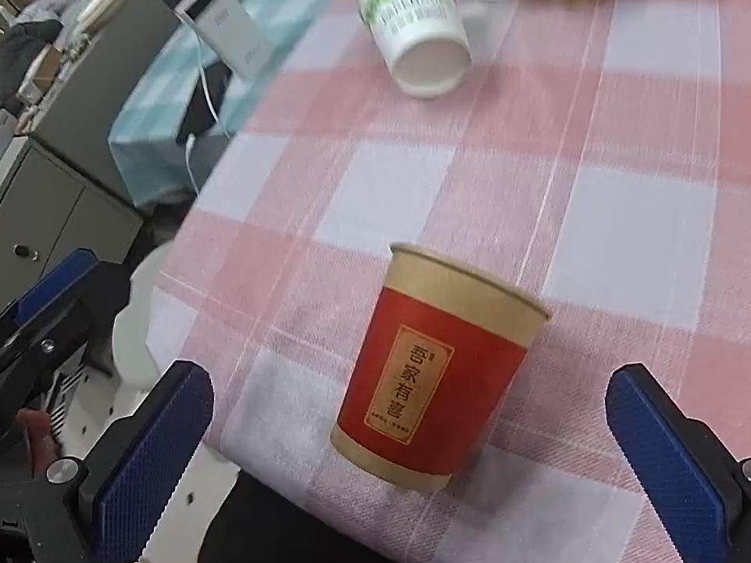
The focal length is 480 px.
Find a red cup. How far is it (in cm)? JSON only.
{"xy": [449, 336], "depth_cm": 16.7}
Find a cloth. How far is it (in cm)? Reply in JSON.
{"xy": [749, 184], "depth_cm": 19.9}
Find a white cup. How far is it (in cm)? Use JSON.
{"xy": [410, 15], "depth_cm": 28.4}
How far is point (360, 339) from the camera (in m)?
0.257
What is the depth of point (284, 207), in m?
0.336
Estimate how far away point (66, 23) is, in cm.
154.8
